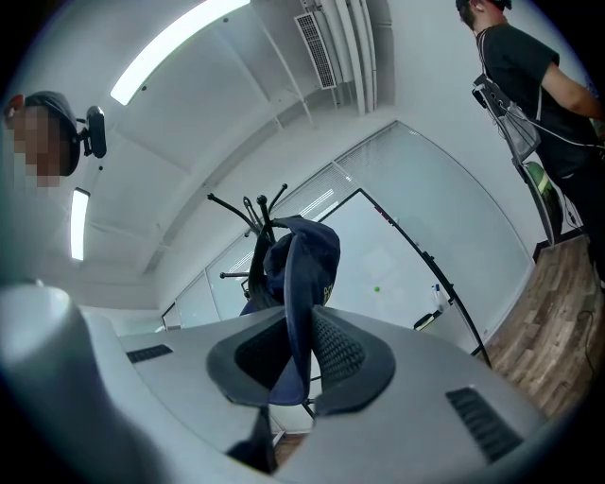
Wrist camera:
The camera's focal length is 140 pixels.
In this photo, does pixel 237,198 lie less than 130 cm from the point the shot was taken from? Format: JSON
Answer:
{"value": false}
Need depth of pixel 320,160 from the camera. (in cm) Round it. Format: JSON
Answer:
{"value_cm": 151}
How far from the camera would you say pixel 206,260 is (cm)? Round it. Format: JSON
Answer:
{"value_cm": 176}
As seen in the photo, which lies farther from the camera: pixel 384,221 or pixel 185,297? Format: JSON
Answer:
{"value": "pixel 185,297"}
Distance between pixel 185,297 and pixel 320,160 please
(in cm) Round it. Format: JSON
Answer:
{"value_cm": 276}
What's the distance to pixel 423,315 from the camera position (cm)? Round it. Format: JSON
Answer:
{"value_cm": 57}
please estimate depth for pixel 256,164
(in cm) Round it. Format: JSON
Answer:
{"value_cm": 190}
